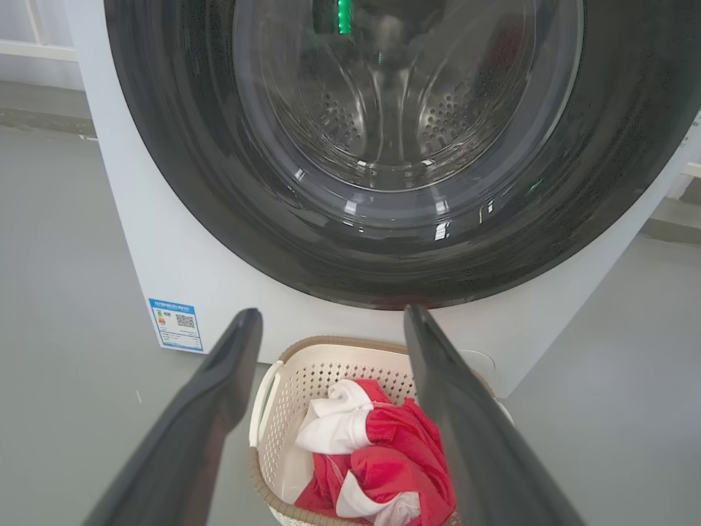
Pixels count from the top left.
Operator: If you measured from the camera, would the spot at pixel 41,431 or the spot at pixel 650,88 be closer?
Robot: The spot at pixel 650,88.
Operator: What's the distance to the spot at pixel 300,335 from the camera position?
Robot: 57.1 cm.
Operator: Range to the spot at pixel 353,318?
Robot: 53.2 cm.
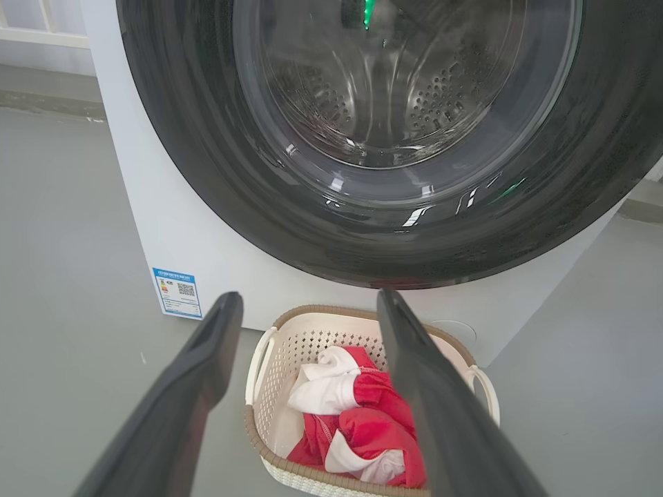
Operator: If you measured from the camera, would the spot at pixel 168,177 or the spot at pixel 66,320 be closer?
Robot: The spot at pixel 168,177.
Operator: What's the distance to the spot at pixel 81,221 from the camera position?
Robot: 72.2 cm.
Operator: Range to the spot at pixel 358,170?
Robot: 43.2 cm.
